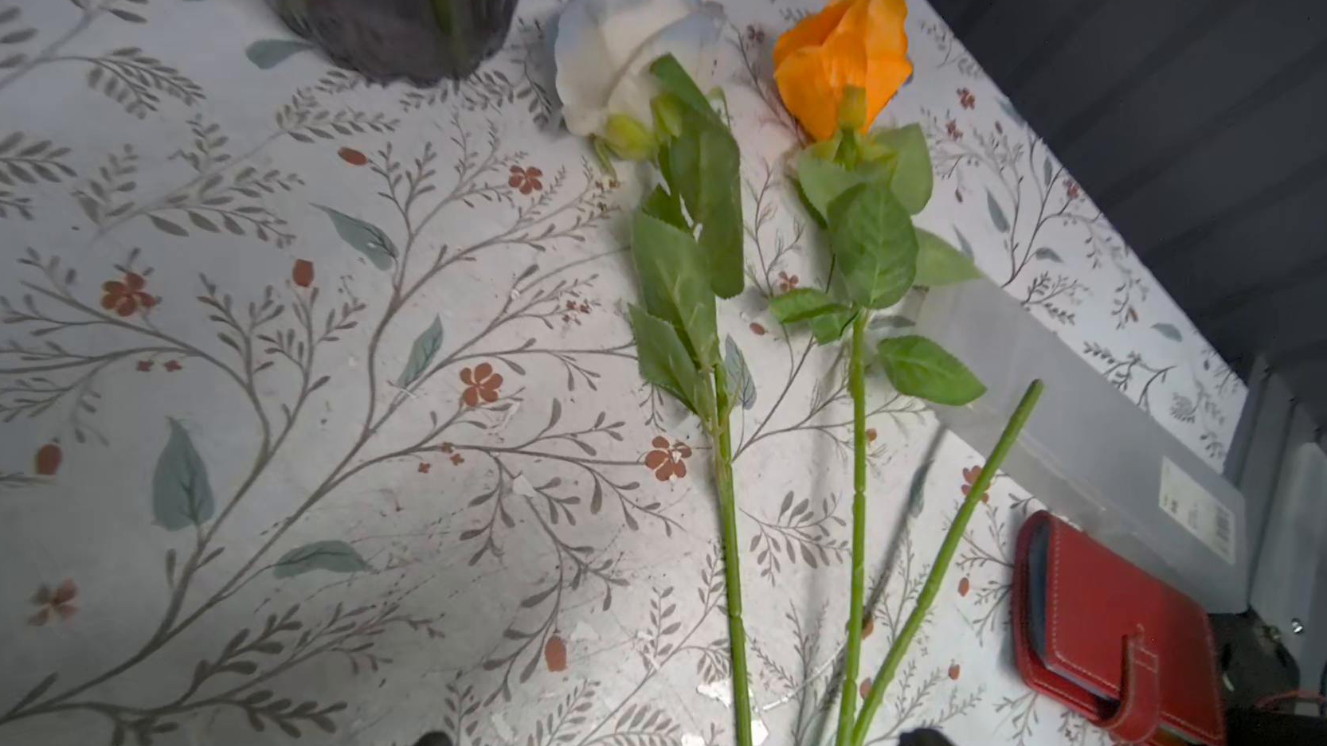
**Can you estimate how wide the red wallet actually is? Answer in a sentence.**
I'd estimate 110 millimeters.

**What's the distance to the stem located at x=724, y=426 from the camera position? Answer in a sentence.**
The stem located at x=724, y=426 sits about 211 millimeters away.

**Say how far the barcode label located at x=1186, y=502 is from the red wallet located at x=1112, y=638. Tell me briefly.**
Looks like 94 millimeters.

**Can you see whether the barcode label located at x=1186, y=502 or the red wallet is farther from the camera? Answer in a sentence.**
I'd go with the barcode label.

